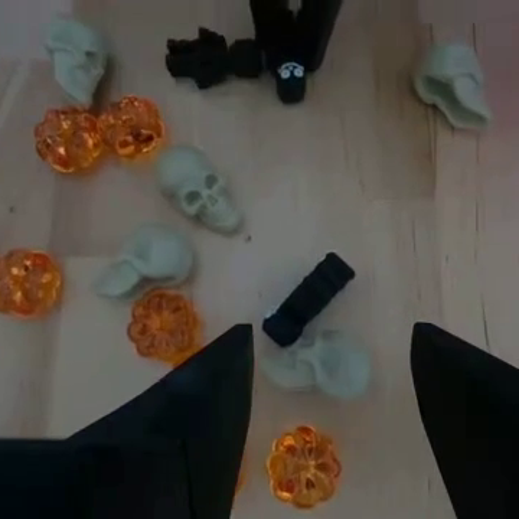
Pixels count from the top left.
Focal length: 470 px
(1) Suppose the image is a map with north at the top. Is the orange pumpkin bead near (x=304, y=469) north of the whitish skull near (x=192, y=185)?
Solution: no
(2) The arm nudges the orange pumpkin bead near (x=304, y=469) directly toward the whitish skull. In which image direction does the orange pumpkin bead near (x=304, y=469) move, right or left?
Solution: left
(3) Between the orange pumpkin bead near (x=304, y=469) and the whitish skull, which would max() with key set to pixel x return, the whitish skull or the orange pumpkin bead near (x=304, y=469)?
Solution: the orange pumpkin bead
